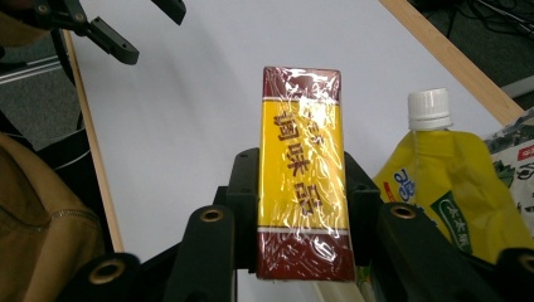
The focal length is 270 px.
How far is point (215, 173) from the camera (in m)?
0.33
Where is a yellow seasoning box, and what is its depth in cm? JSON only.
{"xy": [305, 248], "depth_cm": 7.4}
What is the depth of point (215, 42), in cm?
42.8
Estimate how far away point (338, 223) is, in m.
0.08
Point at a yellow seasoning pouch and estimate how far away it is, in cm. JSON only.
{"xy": [436, 175], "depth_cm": 14.8}
